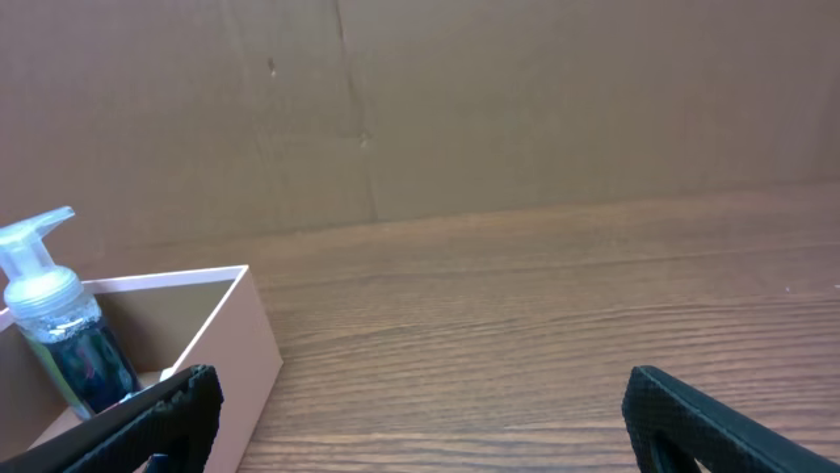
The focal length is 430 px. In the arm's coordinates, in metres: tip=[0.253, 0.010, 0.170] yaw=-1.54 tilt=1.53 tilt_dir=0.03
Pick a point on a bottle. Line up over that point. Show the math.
Bottle: pixel (57, 313)
Spot straight below the gripper: below the picture
Gap right in the picture ≈ -0.270 m
Gap up in the picture ≈ 0.174 m
Picture right, in the arm's axes = (cos(yaw), sin(yaw)) = (cos(-1.54), sin(-1.54)) = (0.031, -1.000)
Picture up, in the arm's axes = (-sin(yaw), cos(yaw)) = (1.000, 0.031)
Move = gap right · picture right + gap up · picture up = -0.270 · (0.031, -1.000) + 0.174 · (1.000, 0.031) = (0.166, 0.275) m
New position = tip + move = (0.253, 0.010) + (0.166, 0.275) = (0.419, 0.285) m
Distance to move = √(0.166² + 0.275²) = 0.321 m
Lined up before moving (within 0.02 m)? 0.321 ≥ 0.02, so no
